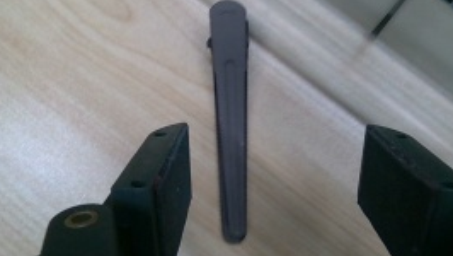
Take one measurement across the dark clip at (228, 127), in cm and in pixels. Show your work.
True size ≈ 7.8 cm
Edges: (228, 0), (228, 241)
Size in the image = 241 − 0 = 241 px
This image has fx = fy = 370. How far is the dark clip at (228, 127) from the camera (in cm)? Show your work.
Depth = focal length × true size ÷ size in the image = 370 × 7.8 ÷ 241 = 12.0 cm
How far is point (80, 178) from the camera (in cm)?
12.6
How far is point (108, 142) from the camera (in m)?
0.127
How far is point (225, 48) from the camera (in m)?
0.121
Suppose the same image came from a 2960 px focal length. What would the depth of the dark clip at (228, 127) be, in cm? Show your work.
Depth = focal length × true size ÷ size in the image = 2960 × 7.8 ÷ 241 = 95.8 cm
